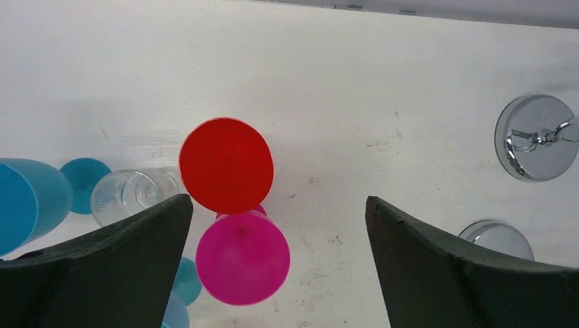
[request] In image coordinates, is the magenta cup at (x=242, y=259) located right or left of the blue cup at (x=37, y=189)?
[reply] Right.
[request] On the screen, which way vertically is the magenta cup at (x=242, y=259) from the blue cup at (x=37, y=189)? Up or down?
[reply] Down.
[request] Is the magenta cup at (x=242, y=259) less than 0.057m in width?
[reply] No.
